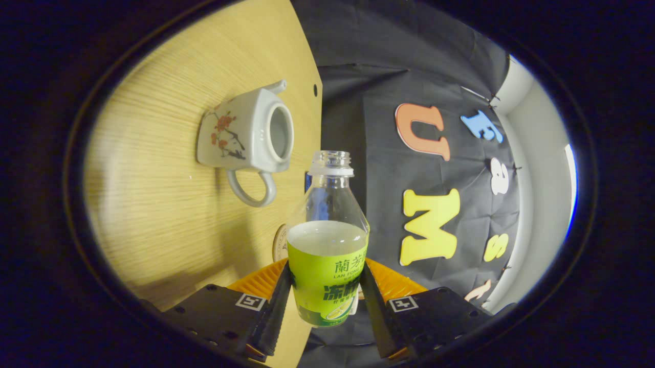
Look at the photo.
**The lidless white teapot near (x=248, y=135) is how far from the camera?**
roughly 78 mm

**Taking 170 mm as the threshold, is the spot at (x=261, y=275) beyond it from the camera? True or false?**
false

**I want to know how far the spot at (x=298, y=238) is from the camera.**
roughly 101 mm

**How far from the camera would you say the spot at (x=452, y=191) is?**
roughly 629 mm

